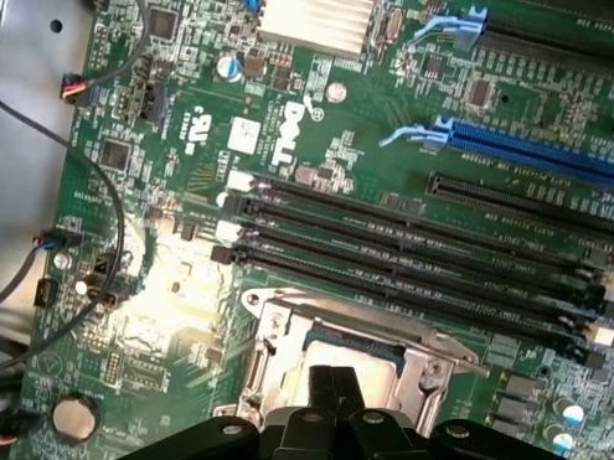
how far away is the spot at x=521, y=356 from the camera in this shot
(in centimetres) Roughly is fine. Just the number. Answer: 20
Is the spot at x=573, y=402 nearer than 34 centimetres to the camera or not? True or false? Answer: True.
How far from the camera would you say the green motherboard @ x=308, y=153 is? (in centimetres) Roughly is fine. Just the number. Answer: 20
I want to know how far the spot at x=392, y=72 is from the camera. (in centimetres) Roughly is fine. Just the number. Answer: 19
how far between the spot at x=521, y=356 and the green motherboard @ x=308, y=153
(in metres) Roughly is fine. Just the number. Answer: 0.12
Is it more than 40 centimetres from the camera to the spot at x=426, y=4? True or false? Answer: False.
